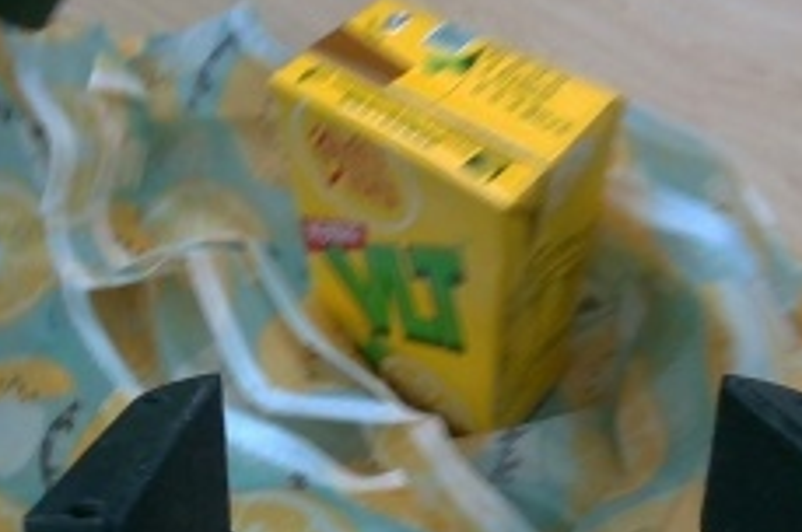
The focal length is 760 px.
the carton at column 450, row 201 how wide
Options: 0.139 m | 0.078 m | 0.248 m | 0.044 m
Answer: 0.078 m
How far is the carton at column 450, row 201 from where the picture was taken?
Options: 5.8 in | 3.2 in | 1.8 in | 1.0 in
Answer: 5.8 in
